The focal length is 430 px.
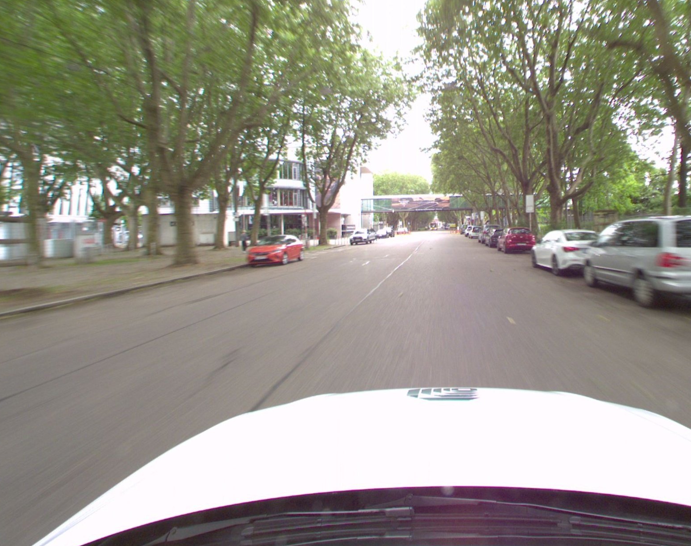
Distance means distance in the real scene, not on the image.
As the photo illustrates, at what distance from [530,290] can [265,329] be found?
6114 mm

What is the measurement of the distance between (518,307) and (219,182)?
31826 mm

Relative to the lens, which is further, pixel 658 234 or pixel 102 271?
pixel 102 271

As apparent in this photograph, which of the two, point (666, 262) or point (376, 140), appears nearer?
point (666, 262)

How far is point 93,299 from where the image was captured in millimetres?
13157

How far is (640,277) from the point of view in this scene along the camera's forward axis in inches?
287

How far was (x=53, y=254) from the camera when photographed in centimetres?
3158

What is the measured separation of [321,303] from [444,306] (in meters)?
2.65

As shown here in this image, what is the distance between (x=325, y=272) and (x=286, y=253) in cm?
625

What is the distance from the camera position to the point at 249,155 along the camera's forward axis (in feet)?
154

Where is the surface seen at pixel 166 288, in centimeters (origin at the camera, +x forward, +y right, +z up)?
(1479, -523, -37)

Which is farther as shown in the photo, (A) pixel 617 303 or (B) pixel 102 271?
(B) pixel 102 271

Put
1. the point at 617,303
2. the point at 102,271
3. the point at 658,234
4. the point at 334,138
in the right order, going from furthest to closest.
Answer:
the point at 334,138
the point at 102,271
the point at 617,303
the point at 658,234

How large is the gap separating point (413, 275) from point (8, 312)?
9.60 m

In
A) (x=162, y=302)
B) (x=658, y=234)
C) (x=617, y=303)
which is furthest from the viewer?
(x=162, y=302)

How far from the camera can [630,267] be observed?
24.8 feet

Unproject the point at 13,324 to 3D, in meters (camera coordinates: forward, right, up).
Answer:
(9.95, -6.13, -0.87)

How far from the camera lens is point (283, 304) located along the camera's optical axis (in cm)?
969

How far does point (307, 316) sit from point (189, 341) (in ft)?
6.31

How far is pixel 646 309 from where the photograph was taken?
274 inches

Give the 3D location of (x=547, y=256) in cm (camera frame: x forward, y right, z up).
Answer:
(1335, 671, 48)

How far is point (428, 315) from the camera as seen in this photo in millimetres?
7336

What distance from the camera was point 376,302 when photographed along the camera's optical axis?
901 cm
